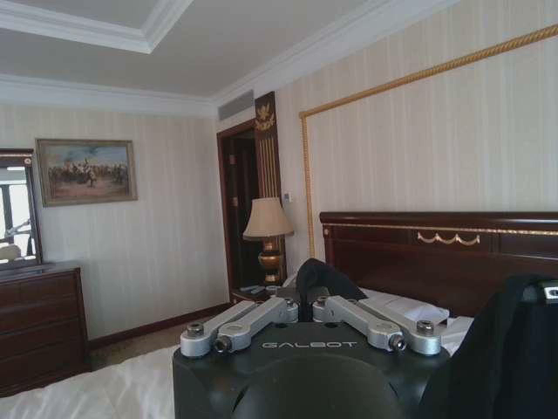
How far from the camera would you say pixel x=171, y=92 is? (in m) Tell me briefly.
The distance from the camera to pixel x=171, y=92 is 3.55 meters.

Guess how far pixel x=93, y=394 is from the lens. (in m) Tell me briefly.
The depth of pixel x=93, y=394 is 1.33 meters.

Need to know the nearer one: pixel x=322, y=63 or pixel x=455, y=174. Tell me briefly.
Looking at pixel x=322, y=63 and pixel x=455, y=174, what sits nearer the lens is pixel x=455, y=174.

